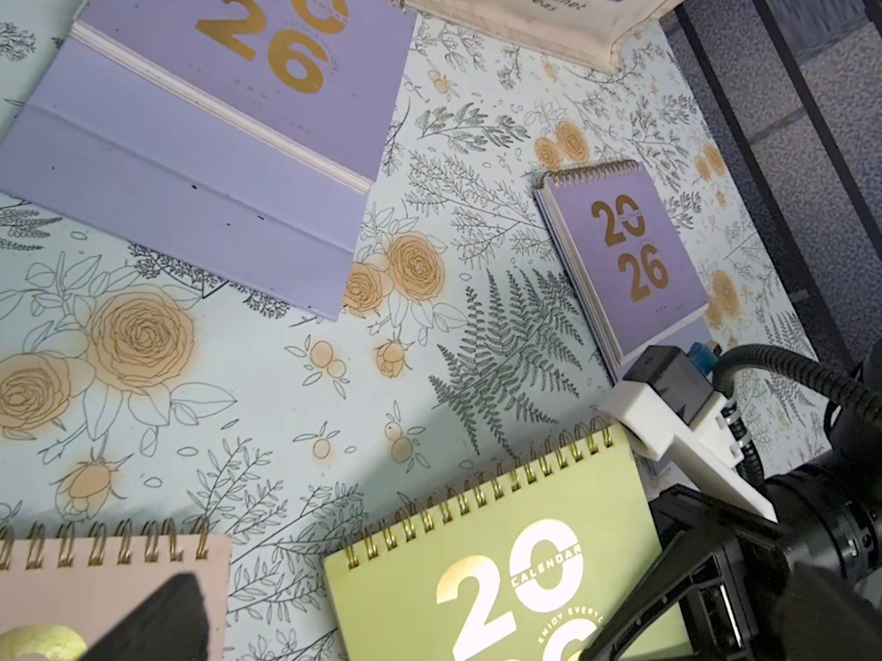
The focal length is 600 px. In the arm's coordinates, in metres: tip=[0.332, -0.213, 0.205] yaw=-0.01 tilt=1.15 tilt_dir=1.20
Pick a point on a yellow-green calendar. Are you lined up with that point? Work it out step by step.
Yellow-green calendar: at (474, 594)
Going straight down, the gripper lands at: (178, 630)
Gap right in the picture ≈ 0.114 m
Gap up in the picture ≈ 0.014 m
Picture right, in the arm's axes = (cos(yaw), sin(yaw)) = (cos(-0.01), sin(-0.01)) = (1.000, -0.010)
Picture up, in the arm's axes = (-sin(yaw), cos(yaw)) = (0.010, 1.000)
Move = gap right × picture right + gap up × picture up = 0.114 × (1.000, -0.010) + 0.014 × (0.010, 1.000) = (0.114, 0.013) m
Goal = tip + move = (0.332, -0.213) + (0.114, 0.013) = (0.446, -0.200) m
Length of the move = √(0.114² + 0.013²) = 0.115 m
Lined up (within 0.02 m)? 0.115 ≥ 0.02, so no
